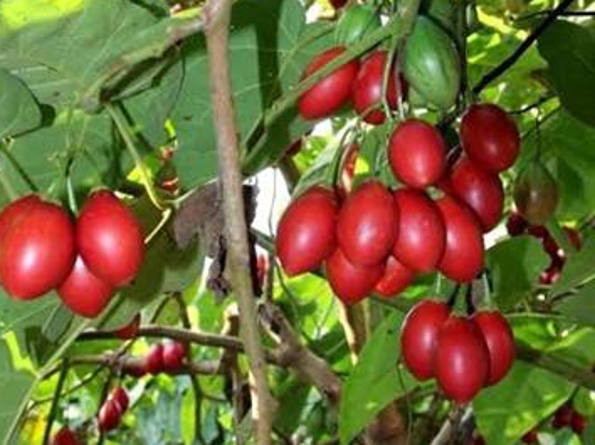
In camera coordinates, the green leaf at 373,378 has a depth of 1.92 m.
